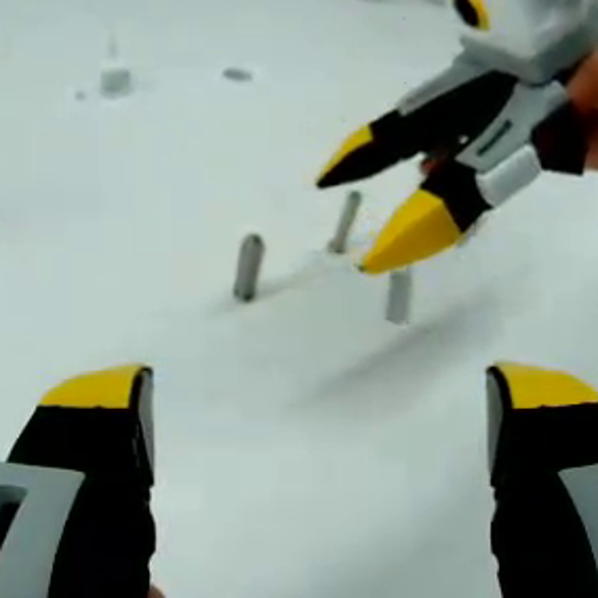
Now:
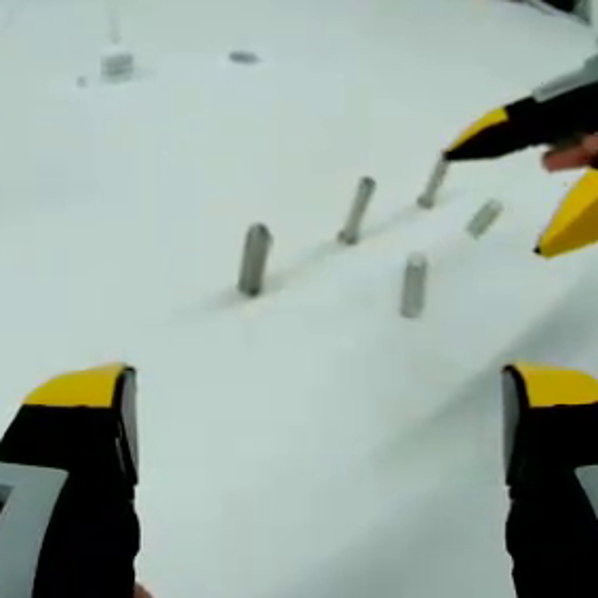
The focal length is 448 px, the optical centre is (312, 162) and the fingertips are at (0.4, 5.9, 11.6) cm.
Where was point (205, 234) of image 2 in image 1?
[201, 242]
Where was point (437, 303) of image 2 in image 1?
[423, 307]
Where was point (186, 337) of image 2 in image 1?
[186, 340]
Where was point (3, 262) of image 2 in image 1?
[8, 268]
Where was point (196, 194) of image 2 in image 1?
[193, 205]
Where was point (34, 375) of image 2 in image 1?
[39, 376]
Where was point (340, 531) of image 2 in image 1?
[335, 526]
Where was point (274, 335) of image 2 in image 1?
[270, 340]
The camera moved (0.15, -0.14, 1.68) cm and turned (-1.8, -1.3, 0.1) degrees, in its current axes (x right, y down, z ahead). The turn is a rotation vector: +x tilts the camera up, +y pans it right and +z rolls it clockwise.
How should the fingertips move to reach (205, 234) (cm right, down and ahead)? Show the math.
Match in image 1: (201, 242)
Lens distortion: small
Corrected for the turn = (201, 242) rotated by (1.8, 1.3, -0.1) degrees = (212, 227)
Shift in x = 212 - 205 = 7 px, too small to triangulate
Depth: about 31.8 cm
Right of the camera: about -7.9 cm
Down from the camera: about 5.3 cm
Offset = (right, down, depth) - fingertips = (-7.9, 5.3, 31.8) - (0.4, 5.9, 11.6) = (-8.3, -0.6, 20.2) cm
Is that point where the fingertips would close? no
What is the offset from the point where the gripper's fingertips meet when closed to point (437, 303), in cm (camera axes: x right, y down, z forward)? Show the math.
Match in image 1: (423, 307)
Lens distortion: too large to triangulate
Depth: about 30.8 cm
Right of the camera: about 9.2 cm
Down from the camera: about 10.3 cm
Offset = (right, down, depth) - fingertips = (9.2, 10.3, 30.8) - (0.4, 5.9, 11.6) = (8.8, 4.4, 19.2) cm
Is that point where the fingertips would close? no
